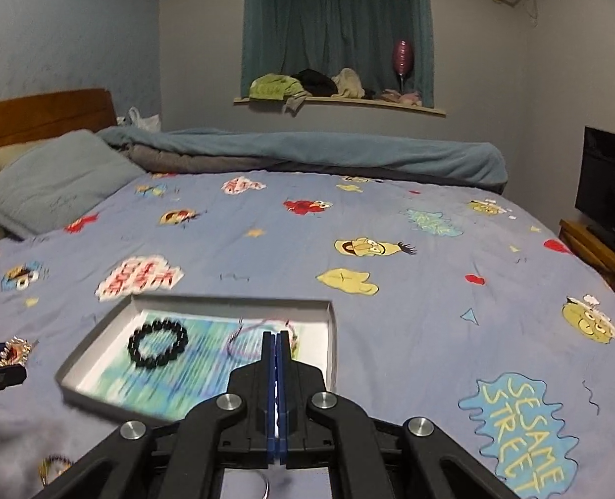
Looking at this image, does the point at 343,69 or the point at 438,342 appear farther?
the point at 343,69

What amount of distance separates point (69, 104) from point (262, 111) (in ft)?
4.598

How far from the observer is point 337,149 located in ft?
3.797

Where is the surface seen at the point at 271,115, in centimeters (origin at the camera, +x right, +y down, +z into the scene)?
(-25.5, -102.9, 216.2)

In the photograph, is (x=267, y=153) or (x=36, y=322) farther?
(x=267, y=153)

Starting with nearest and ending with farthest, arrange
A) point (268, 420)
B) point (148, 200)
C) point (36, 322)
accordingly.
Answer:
point (268, 420) → point (36, 322) → point (148, 200)

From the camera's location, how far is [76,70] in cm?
114.4

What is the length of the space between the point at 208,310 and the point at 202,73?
7.580 ft

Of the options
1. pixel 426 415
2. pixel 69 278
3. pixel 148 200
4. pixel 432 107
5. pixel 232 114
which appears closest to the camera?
pixel 426 415

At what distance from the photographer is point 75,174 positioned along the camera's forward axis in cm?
85.3

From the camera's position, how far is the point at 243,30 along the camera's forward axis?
1.857 metres

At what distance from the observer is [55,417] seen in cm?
20.6

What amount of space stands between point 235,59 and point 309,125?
0.785 m

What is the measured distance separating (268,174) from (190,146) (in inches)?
15.09

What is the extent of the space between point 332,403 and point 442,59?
2485 millimetres

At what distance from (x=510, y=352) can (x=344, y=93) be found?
2.265 m

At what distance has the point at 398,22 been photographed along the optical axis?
2106 mm

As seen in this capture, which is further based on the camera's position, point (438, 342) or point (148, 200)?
point (148, 200)

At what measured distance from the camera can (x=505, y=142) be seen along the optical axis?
1.953 metres

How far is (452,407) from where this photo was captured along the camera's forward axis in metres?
0.252

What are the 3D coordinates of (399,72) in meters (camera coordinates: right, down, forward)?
(0.861, -1.580, 2.319)

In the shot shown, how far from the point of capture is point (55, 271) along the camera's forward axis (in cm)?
46.8

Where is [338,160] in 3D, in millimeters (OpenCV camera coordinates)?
(126, -343, 1148)
